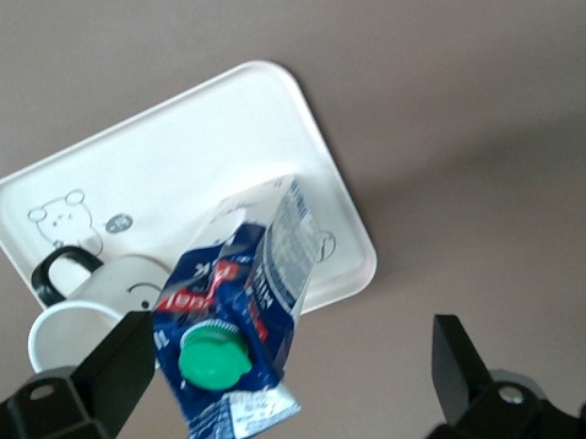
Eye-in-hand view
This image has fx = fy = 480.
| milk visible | 1 |
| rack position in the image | can't see any rack |
